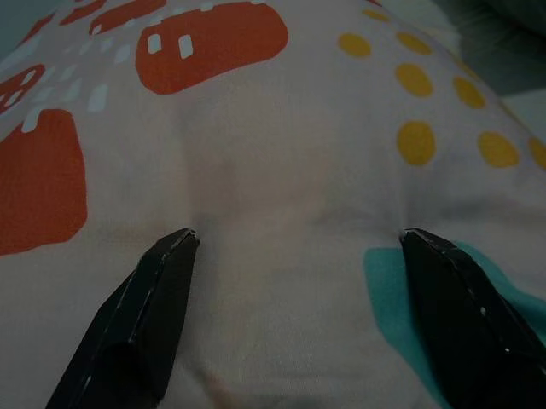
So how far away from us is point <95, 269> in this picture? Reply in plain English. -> The depth of point <95, 269> is 10.1 centimetres.
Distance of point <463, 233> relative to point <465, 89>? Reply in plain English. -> A string stretched from point <465, 89> to point <463, 233> would measure 5.6 centimetres.
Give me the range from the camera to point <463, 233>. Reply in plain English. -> The depth of point <463, 233> is 11.1 centimetres.
